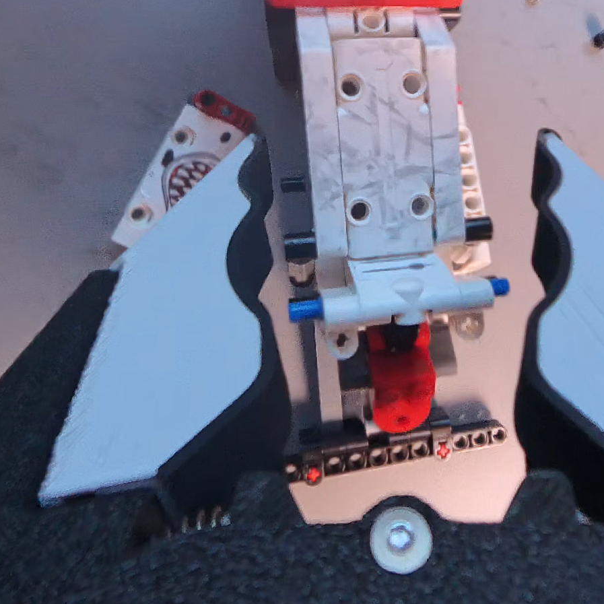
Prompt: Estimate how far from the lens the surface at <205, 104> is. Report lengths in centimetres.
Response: Close to 20.5 centimetres.

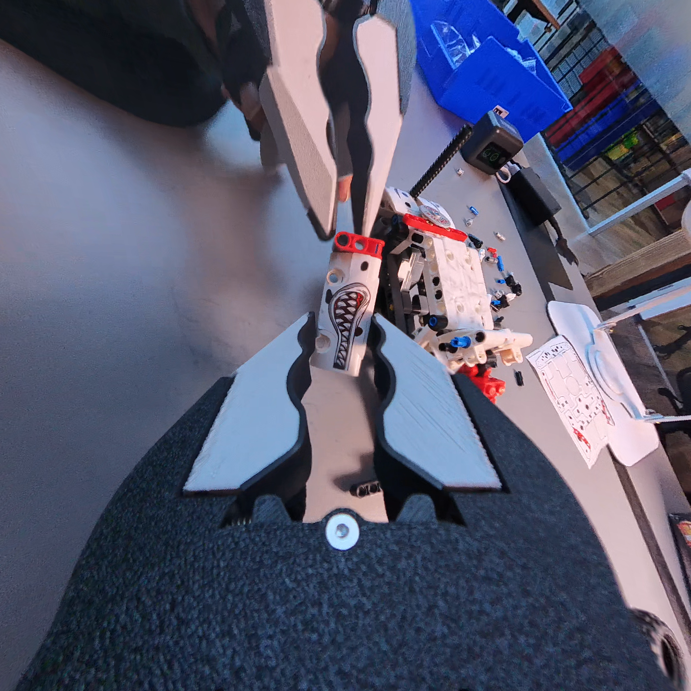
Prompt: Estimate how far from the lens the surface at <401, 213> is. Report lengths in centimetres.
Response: Close to 18.2 centimetres.

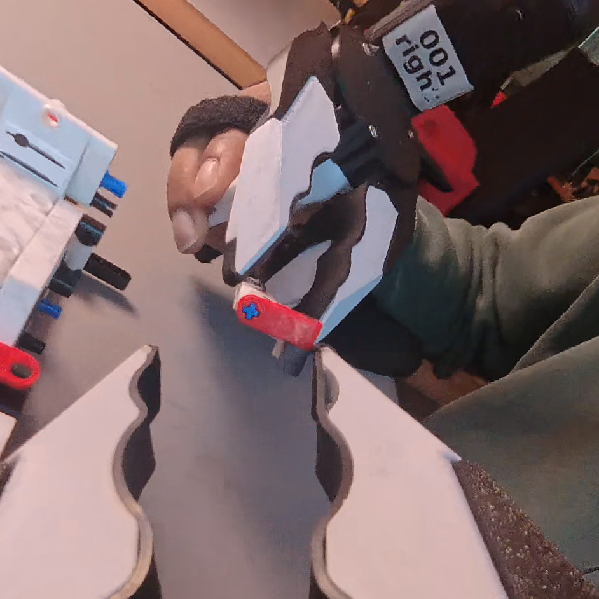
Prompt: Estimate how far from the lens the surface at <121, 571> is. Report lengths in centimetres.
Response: Close to 6.4 centimetres.

